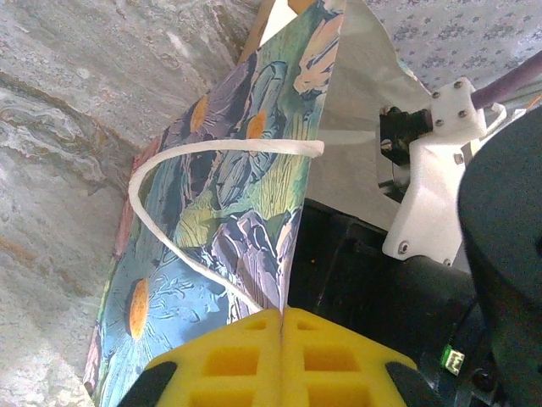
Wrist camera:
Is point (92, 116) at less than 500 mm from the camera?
yes
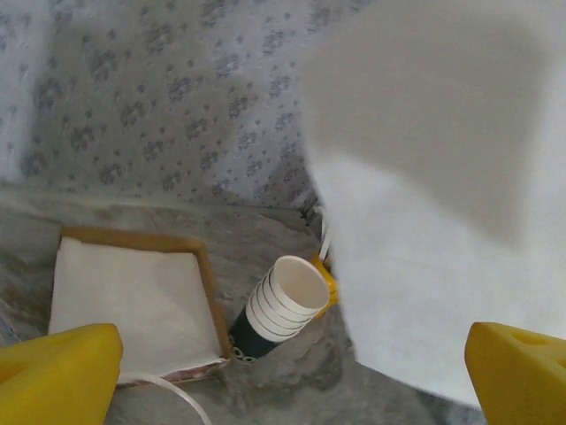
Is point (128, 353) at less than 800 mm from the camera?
yes
